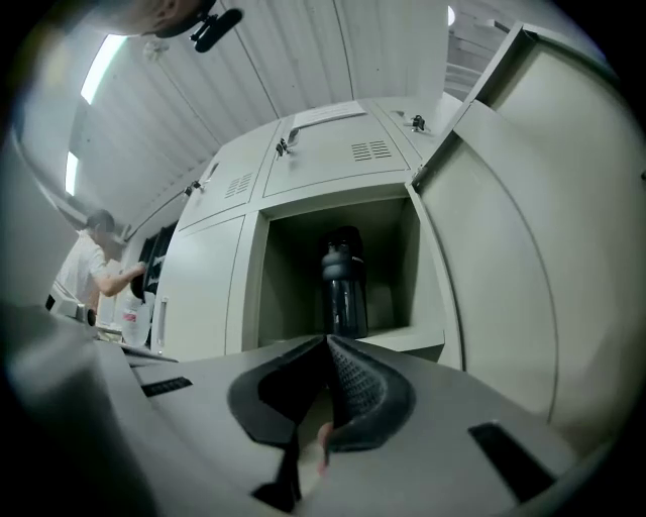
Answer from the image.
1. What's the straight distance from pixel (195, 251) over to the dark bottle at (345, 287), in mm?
316 millimeters
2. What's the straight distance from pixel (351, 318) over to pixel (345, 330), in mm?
21 millimeters
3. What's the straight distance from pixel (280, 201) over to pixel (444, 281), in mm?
268 millimeters
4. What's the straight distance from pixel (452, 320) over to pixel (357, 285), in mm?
149 millimeters
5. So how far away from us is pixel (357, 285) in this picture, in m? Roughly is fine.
0.25 meters
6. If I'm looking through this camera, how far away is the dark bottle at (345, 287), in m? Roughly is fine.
0.25 meters
